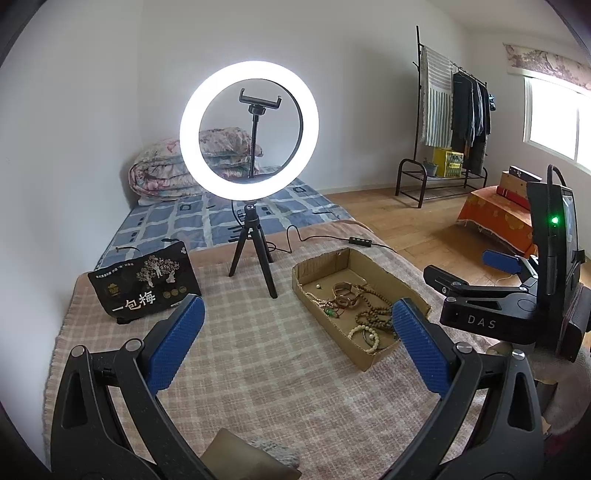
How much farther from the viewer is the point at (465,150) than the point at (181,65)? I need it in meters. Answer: 0.72 m
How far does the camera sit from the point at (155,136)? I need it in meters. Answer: 1.28 m
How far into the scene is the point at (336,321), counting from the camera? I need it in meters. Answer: 0.41 m
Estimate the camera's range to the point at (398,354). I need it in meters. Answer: 0.34 m
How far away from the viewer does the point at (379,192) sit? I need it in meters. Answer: 2.10 m
